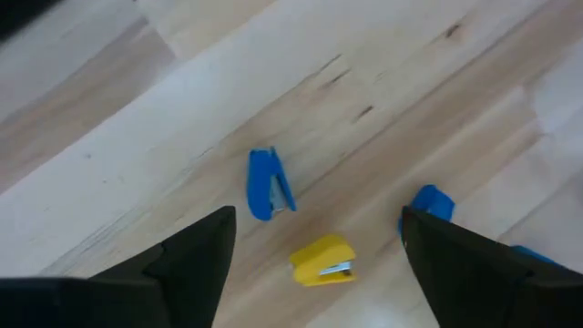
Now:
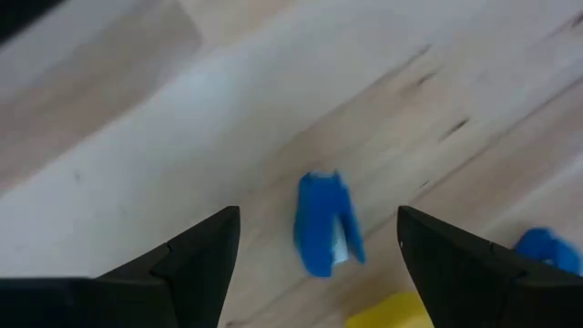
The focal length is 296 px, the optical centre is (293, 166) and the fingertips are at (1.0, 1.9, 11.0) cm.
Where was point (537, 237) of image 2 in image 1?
[425, 191]
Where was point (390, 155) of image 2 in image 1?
[314, 134]
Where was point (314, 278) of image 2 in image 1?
[258, 221]
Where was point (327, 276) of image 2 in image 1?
[268, 220]
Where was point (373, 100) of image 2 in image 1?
[300, 95]
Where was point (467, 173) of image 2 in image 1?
[374, 146]
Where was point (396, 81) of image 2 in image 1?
[316, 81]
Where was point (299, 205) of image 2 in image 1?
[249, 172]
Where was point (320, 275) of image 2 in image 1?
[262, 219]
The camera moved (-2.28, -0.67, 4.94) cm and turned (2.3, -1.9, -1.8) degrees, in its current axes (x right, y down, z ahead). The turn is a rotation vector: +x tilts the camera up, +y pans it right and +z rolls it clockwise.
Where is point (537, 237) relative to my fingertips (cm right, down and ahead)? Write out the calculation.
Match in image 1: (425, 191)
Lens distortion: small
With the camera's turn undone = (425, 191) rotated by (-2.3, 1.9, 1.8) degrees = (437, 208)
Parallax in x = 437 - 537 = -100 px
Pixels from centre = 437 - 293 = 144 px
Depth = (focal length * move right - pixels from centre * move ahead) / parallax = (296 * (-2.28) - 144 * 4.94) / (-100) = (-674.88 - 711.36) / (-100) = -1386.24 / (-100) = 13.9 cm
Right of the camera ≈ 11.7 cm
Down from the camera ≈ 3.4 cm
From the fingertips = (right, down, depth) - fingertips = (11.7, 3.4, 13.9) - (1.0, 1.9, 11.0) = (10.7, 1.5, 2.9) cm
If I closed now, would that point be between the fingertips? no
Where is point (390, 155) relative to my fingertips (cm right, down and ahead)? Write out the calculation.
Match in image 1: (314, 134)
Lens distortion: small
With the camera's turn undone = (314, 134) rotated by (-2.3, 1.9, 1.8) degrees = (325, 147)
Parallax in x = 325 - 390 = -65 px
Pixels from centre = 325 - 293 = 32 px
Depth = (focal length * move right - pixels from centre * move ahead) / parallax = (296 * (-2.28) - 32 * 4.94) / (-65) = (-674.88 - 158.08) / (-65) = -832.96 / (-65) = 12.8 cm
Right of the camera = (x - centre x) * depth / focal length = (390 - 293) * 12.8 / 296 = 4.2 cm
Down from the camera = (y - centre y) * depth / focal length = (155 - 166) * 12.8 / 296 = -0.5 cm
From the fingertips = (right, down, depth) - fingertips = (4.2, -0.5, 12.8) - (1.0, 1.9, 11.0) = (3.2, -2.4, 1.8) cm
If I closed now, would that point be between the fingertips? no
